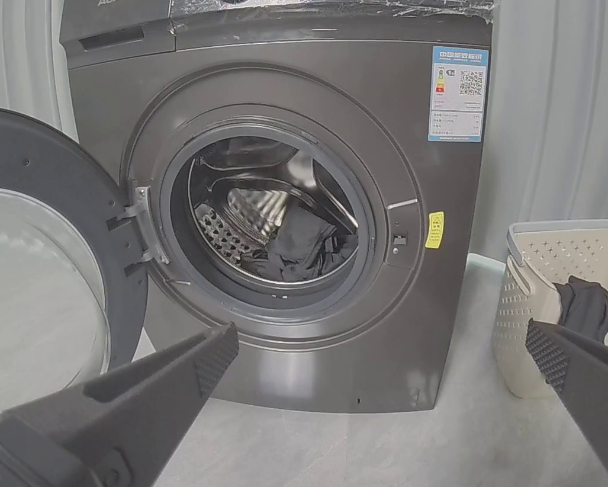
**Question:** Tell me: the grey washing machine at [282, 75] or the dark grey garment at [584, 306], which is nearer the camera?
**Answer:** the grey washing machine

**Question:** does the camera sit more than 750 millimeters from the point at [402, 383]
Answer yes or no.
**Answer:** no

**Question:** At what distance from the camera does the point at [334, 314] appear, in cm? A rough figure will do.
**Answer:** 50 centimeters

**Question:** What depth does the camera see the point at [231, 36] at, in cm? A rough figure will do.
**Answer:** 30 centimeters

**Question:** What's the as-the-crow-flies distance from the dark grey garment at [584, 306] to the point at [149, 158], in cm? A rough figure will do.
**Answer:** 72 centimeters

